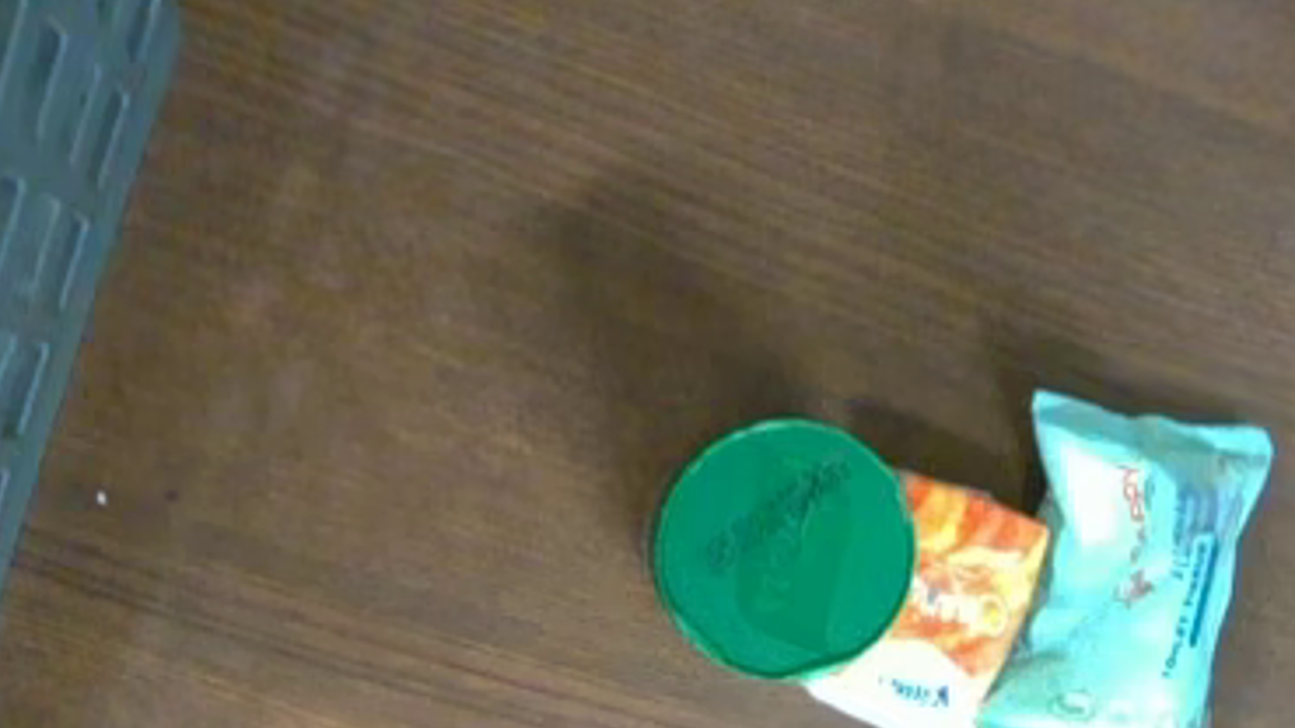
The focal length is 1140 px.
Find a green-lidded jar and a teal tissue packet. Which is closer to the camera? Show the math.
Green-lidded jar: pixel (782, 523), depth ~ 28.6 cm
Teal tissue packet: pixel (1093, 705), depth ~ 33.6 cm
Depths: 28.6 < 33.6
Closer: green-lidded jar
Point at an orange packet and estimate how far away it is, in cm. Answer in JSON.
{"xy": [908, 687], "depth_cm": 34.1}
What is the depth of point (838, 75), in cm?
36.7
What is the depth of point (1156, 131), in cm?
37.1
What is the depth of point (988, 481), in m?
0.370
